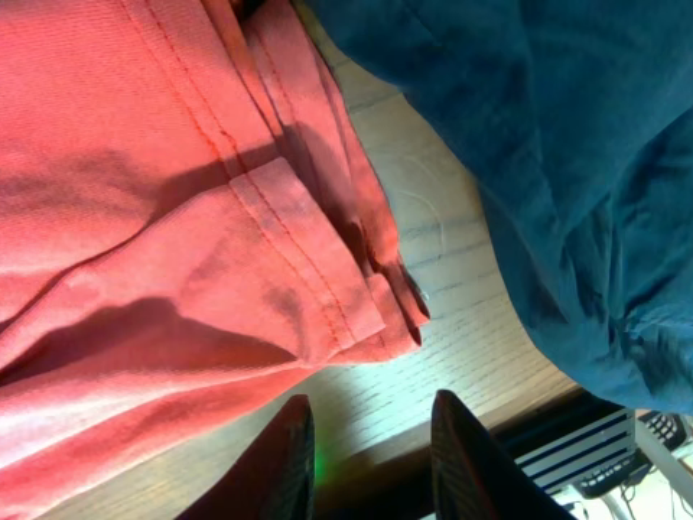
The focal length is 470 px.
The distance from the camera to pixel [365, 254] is 0.18 m.
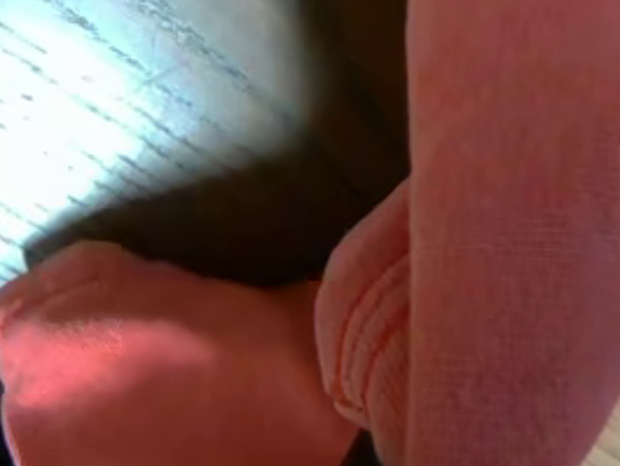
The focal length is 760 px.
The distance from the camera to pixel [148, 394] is 0.19 m.
